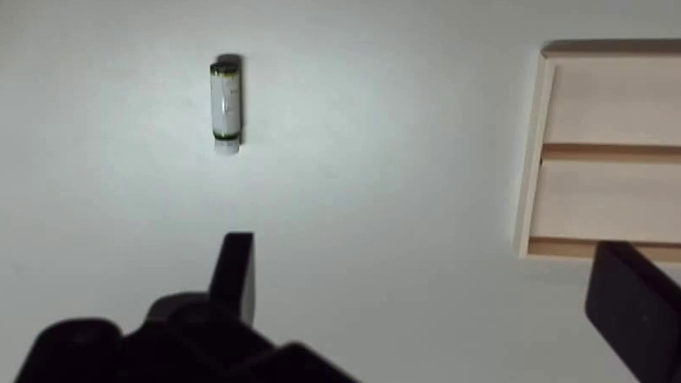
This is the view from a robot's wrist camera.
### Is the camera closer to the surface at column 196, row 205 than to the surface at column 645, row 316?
no

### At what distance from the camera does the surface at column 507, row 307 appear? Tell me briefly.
About 24.5 inches from the camera.

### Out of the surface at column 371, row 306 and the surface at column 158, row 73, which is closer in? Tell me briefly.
Looks like the surface at column 158, row 73.

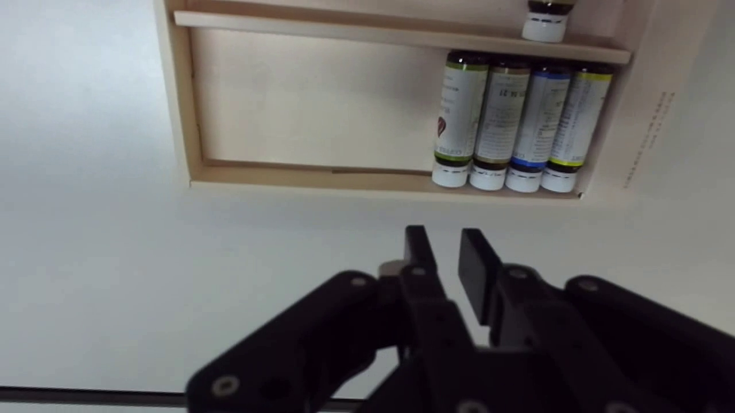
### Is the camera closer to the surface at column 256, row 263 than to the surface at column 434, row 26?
no

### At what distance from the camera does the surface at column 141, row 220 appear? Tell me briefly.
About 11.3 inches from the camera.

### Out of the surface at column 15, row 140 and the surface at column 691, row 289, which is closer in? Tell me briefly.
Looks like the surface at column 15, row 140.

